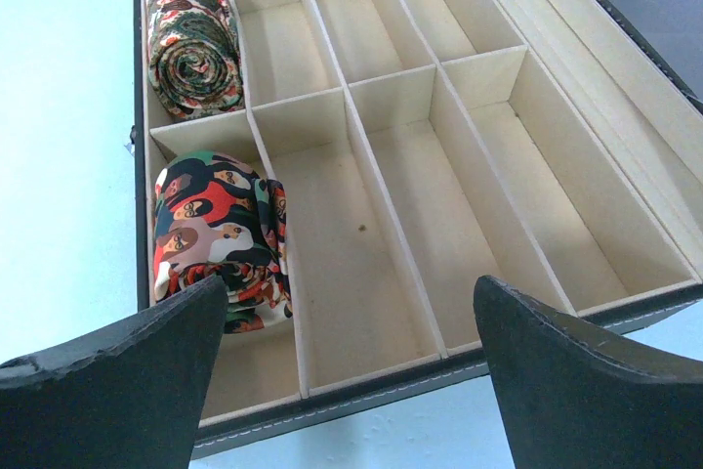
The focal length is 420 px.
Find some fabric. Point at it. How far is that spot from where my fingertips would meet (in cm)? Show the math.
Where the fingertips would meet: at (347, 285), depth ≈ 14.9 cm
Fabric: at (220, 205), depth ≈ 18.6 cm
Forward = object depth - fingertip depth = 18.6 - 14.9 = 3.7 cm
Right of the fingertips ≈ -5.6 cm
Down from the fingertips ≈ -3.1 cm
Distance = √(forward² + right² + down²) = √(3.7² + (-5.6)² + (-3.1)²) = 7.4 cm
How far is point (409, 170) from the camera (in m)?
0.266
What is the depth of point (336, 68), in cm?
25.1
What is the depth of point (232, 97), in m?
0.287
